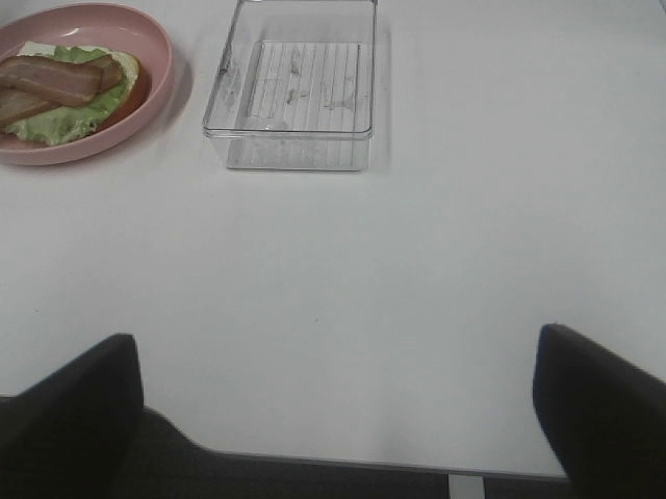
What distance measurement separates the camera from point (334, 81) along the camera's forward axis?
0.495 m

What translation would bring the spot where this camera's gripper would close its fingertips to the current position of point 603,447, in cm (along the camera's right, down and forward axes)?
(4.9, 0.9, -2.5)

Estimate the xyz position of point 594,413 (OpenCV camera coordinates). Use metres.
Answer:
(0.049, 0.034, 0.098)

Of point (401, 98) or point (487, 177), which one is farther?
point (401, 98)

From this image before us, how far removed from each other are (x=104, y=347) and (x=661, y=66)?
54.0 cm

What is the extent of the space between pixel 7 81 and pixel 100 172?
122mm

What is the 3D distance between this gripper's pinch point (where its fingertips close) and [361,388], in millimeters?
220

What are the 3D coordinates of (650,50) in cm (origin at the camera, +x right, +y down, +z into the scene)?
(30.0, -16.9, 49.4)

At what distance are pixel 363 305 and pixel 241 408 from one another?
104 mm

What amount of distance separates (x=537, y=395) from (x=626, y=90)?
43.7cm

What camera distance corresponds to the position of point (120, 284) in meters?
0.380

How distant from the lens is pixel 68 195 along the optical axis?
429mm

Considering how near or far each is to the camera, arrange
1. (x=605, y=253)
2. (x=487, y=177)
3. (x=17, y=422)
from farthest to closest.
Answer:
(x=487, y=177) → (x=605, y=253) → (x=17, y=422)

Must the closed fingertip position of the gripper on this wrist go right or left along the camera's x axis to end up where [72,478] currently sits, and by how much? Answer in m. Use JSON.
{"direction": "left", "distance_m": 0.045}

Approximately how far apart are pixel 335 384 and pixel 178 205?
0.193 metres

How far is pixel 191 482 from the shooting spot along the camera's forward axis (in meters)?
0.304

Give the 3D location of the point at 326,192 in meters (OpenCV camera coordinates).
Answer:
(-0.005, -0.030, 0.418)

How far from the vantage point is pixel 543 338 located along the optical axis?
0.117 metres

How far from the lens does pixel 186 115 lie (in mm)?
475

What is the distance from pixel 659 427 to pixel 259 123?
0.423 meters

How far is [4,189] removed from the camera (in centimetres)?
43.6

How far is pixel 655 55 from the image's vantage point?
1.606 feet

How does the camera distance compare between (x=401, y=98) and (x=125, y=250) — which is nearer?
(x=125, y=250)

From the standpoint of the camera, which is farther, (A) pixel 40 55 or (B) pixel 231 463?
(A) pixel 40 55

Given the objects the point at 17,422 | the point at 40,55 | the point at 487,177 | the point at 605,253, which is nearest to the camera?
the point at 17,422

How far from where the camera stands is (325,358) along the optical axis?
34.1 cm

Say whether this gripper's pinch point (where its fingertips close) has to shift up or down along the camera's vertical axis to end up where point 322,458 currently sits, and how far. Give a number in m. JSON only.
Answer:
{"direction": "down", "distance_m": 0.104}
